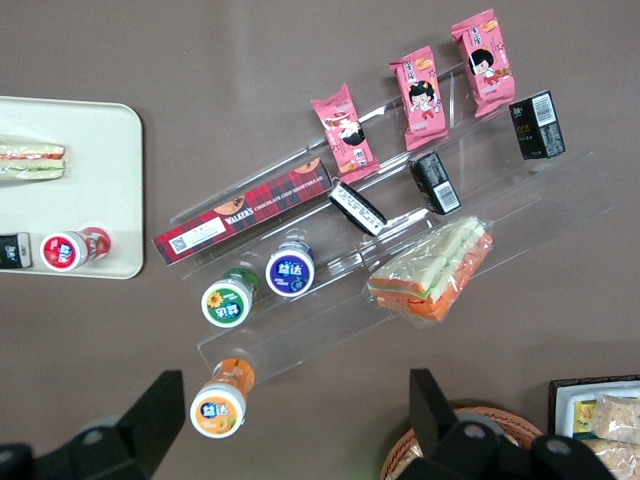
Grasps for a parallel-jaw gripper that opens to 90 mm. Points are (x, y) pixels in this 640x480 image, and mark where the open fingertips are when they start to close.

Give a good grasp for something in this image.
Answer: [[65, 223], [83, 272]]

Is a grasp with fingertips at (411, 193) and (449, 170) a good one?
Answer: Yes

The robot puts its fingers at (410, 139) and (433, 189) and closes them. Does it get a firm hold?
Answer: No

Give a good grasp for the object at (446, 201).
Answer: [[412, 193], [449, 173]]

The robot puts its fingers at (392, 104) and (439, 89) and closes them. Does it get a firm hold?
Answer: Yes

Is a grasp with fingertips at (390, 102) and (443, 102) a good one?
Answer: Yes

